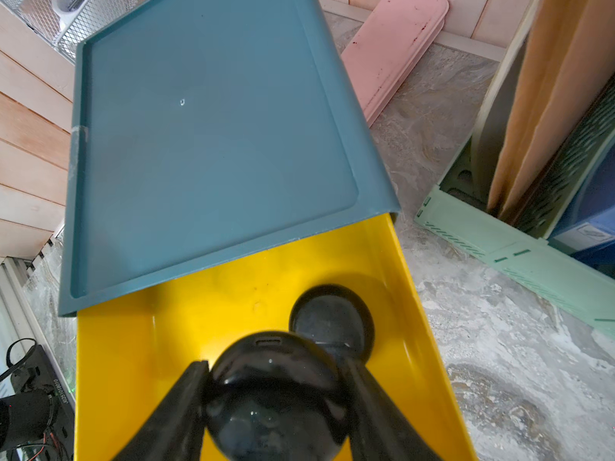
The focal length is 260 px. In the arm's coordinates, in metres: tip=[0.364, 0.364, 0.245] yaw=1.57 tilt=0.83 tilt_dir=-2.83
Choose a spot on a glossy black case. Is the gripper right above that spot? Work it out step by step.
Glossy black case: pixel (270, 403)
Spot straight below the gripper: (279, 374)
Error right in the picture: about 0.005 m, ignoring height (the point only appears left of the landing spot because of the viewpoint)
Error up in the picture: about -0.003 m
Picture right, in the arm's axes = (cos(yaw), sin(yaw)) = (cos(1.57), sin(1.57)) = (0.001, 1.000)
Picture up, in the arm's axes = (-sin(yaw), cos(yaw)) = (-1.000, 0.001)
Move = error right * picture right + error up * picture up = 0.005 * (0.001, 1.000) + (-0.003) * (-1.000, 0.001) = (0.003, 0.005) m
New position = tip + move = (0.364, 0.364) + (0.003, 0.005) = (0.367, 0.369) m
Distance to move = sqrt(0.003^2 + 0.005^2) = 0.006 m
Lined up (within 0.02 m)? 0.006 < 0.02, so yes
